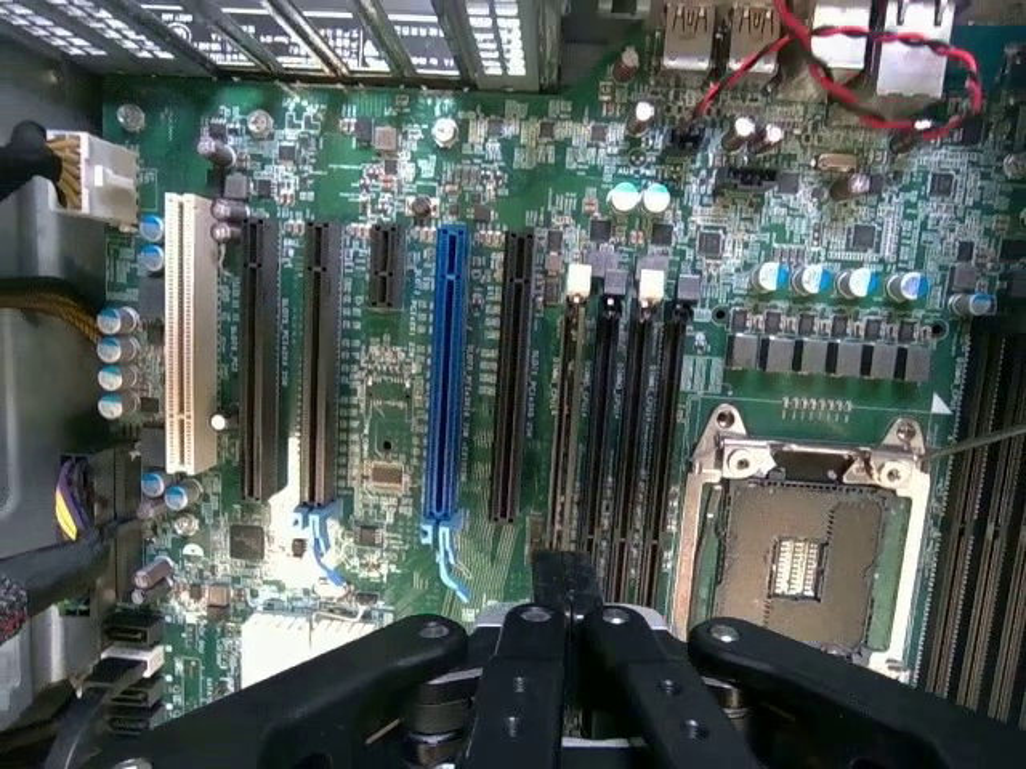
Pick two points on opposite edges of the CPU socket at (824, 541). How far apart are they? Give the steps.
Physical size ~ 7.9 cm
Endpoints: (677, 529), (922, 550)
Size in the image = sqrt((922 - 677)**2 + (550 - 529)**2) = 246 px
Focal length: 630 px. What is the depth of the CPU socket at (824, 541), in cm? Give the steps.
Distance = focal length * physical size / size in the image = 630 * 7.9 / 246 = 20.2 cm
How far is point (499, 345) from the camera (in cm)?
19.9
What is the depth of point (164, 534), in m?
0.217
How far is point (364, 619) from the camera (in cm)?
21.6
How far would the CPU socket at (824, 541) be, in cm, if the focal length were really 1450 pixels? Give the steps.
Distance = focal length * physical size / size in the image = 1450 * 7.9 / 246 = 46.6 cm
